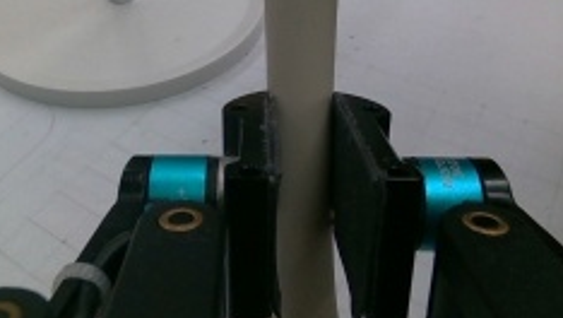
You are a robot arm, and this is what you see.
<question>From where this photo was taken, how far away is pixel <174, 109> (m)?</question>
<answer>About 0.304 m.</answer>
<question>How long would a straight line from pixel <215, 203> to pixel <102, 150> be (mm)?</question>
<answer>About 219 mm.</answer>
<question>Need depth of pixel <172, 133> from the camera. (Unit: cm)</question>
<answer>About 29.2 cm.</answer>
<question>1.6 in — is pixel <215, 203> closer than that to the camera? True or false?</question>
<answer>False.</answer>
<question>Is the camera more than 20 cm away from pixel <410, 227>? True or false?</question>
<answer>False.</answer>
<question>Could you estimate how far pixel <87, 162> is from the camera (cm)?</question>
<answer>About 27.5 cm.</answer>
